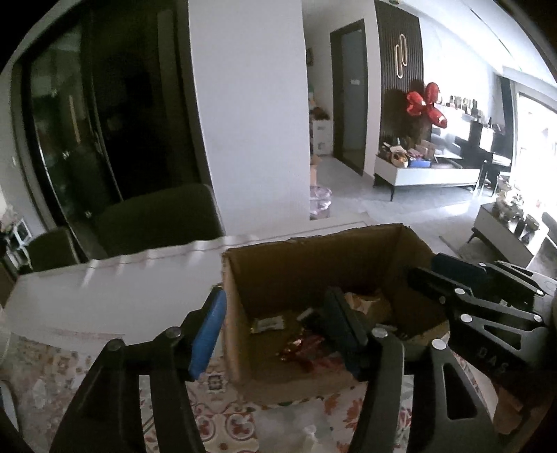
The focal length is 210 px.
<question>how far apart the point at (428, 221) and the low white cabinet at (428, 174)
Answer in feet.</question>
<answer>1.9</answer>
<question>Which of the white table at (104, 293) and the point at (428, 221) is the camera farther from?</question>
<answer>point at (428, 221)</answer>
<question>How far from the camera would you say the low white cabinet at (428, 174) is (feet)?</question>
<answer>6.1</answer>
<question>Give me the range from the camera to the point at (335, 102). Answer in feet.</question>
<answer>9.0</answer>
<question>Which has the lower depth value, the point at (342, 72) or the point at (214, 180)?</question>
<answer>point at (214, 180)</answer>
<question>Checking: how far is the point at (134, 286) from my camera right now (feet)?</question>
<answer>1.3</answer>
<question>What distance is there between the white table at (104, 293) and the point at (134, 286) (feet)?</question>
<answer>0.3</answer>
